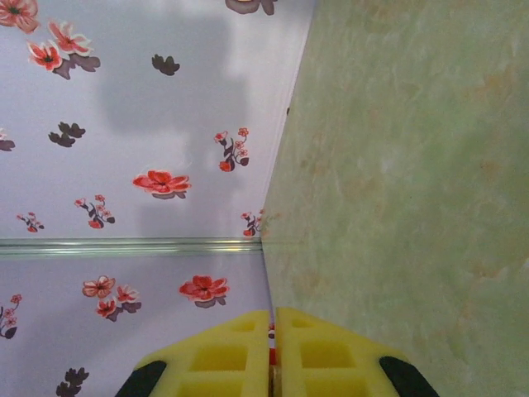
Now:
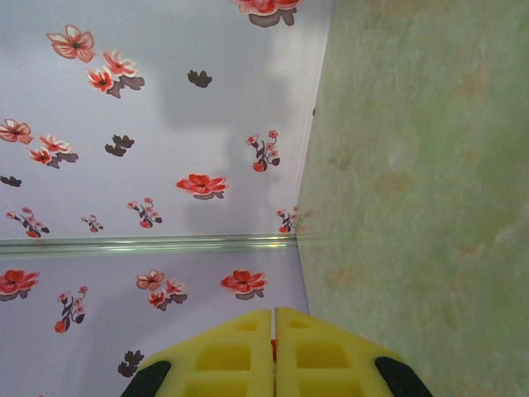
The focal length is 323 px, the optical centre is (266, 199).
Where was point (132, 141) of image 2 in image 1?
[83, 131]
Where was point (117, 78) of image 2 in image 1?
[67, 56]
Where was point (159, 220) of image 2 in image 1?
[112, 220]
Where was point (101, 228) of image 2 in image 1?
[41, 228]
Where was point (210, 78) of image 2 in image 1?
[177, 66]
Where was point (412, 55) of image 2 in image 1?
[416, 53]
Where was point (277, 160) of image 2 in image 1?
[246, 159]
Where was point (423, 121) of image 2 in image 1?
[428, 126]
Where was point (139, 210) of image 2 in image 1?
[88, 208]
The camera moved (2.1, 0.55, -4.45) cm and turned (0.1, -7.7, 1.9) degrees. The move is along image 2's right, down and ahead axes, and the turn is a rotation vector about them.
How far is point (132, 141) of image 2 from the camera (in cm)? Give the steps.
Match in image 1: (83, 131)
Lens distortion: small
Without the rotation = (83, 131) rotated by (-0.1, 7.7, -1.9) degrees = (135, 141)
Parallax in x = 135 - 132 = 3 px, too small to triangulate
Estimated depth: about 66.0 cm
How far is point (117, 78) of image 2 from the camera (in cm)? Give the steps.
Match in image 1: (67, 56)
Lens distortion: small
Without the rotation = (67, 56) rotated by (-0.1, 7.7, -1.9) degrees = (119, 72)
Parallax in y = 72 - 78 = -6 px, too small to triangulate
Estimated depth: about 56.2 cm
